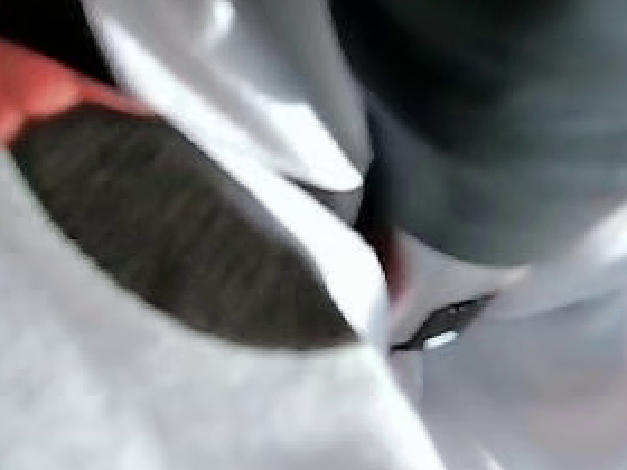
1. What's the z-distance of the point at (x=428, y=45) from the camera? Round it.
Roughly 7 cm.
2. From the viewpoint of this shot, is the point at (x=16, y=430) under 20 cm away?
Yes.
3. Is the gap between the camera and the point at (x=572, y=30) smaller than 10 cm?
Yes.
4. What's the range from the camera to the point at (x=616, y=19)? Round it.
Roughly 7 cm.
